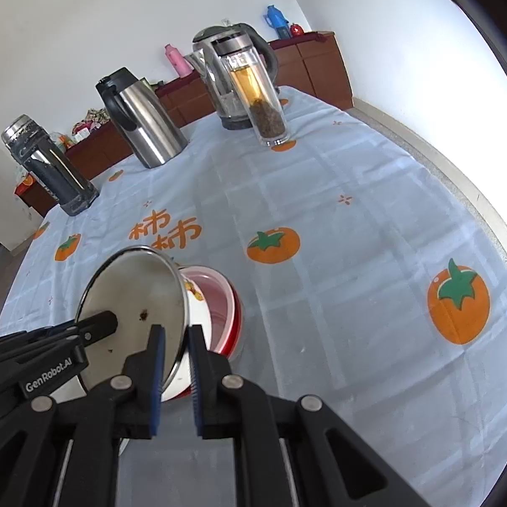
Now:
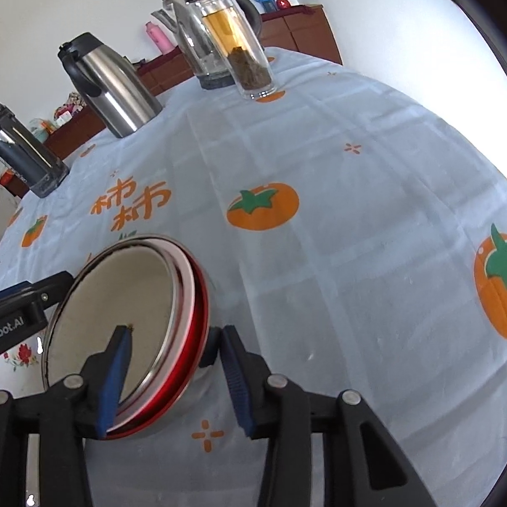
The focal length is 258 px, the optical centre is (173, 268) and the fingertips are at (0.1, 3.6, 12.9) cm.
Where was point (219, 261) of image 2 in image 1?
[241, 285]
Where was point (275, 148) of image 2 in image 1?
[285, 196]
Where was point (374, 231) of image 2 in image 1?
[351, 267]
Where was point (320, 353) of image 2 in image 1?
[309, 349]
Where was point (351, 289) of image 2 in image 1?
[330, 308]
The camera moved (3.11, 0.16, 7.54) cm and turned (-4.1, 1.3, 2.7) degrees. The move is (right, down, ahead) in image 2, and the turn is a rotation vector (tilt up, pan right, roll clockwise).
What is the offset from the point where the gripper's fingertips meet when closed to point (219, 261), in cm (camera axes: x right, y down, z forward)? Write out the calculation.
In image 1: (241, 285)
Lens distortion: too large to triangulate
Estimated depth ≈ 19.8 cm
Right of the camera = (x − centre x) × depth / focal length = (219 − 173) × 19.8 / 258 = 3.5 cm
Down from the camera = (y − centre y) × depth / focal length = (261 − 268) × 19.8 / 258 = -0.5 cm
Offset = (right, down, depth) − fingertips = (3.5, -0.5, 19.8) − (0.1, 3.6, 12.9) = (3.4, -4.1, 6.9) cm
Between the fingers? no
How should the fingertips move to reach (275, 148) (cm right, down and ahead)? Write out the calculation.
In image 1: (285, 196)
Lens distortion: too large to triangulate
Estimated depth ≈ 23.5 cm
Right of the camera ≈ 10.8 cm
Down from the camera ≈ -12.6 cm
Offset = (right, down, depth) − fingertips = (10.8, -12.6, 23.5) − (0.1, 3.6, 12.9) = (10.7, -16.2, 10.6) cm
Between the fingers? no
